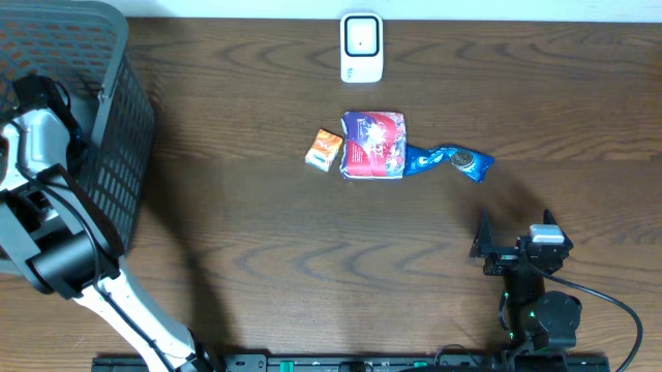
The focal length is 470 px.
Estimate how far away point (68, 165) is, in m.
0.79
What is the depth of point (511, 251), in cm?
70.0
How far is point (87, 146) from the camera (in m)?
0.85
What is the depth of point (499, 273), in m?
0.74
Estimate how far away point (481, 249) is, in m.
0.70
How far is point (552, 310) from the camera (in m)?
0.60
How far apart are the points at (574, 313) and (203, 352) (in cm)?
51.4
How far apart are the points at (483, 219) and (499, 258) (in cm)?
7.2
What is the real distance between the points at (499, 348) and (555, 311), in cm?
15.6
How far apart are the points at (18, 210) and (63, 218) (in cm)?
5.9
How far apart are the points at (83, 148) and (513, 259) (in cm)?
74.7
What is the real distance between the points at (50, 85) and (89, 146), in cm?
13.0
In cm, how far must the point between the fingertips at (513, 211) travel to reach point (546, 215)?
5.0
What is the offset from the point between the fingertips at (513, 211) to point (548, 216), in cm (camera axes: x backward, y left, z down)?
2.0, -4.8, 0.7
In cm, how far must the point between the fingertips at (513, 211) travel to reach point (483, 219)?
6.1
